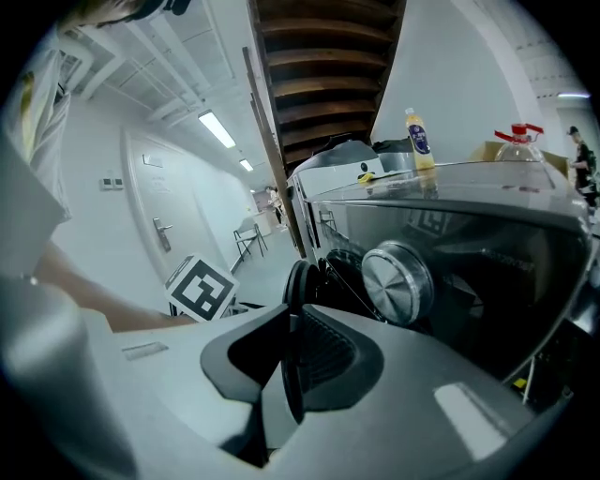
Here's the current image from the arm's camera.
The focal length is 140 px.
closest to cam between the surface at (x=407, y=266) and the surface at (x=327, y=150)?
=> surface at (x=407, y=266)
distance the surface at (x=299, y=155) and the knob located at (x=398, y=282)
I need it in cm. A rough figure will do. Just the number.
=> 178
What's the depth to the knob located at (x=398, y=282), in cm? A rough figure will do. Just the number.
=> 8
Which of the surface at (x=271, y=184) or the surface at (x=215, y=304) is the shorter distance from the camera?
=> surface at (x=215, y=304)
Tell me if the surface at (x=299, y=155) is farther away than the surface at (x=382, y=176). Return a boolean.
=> True
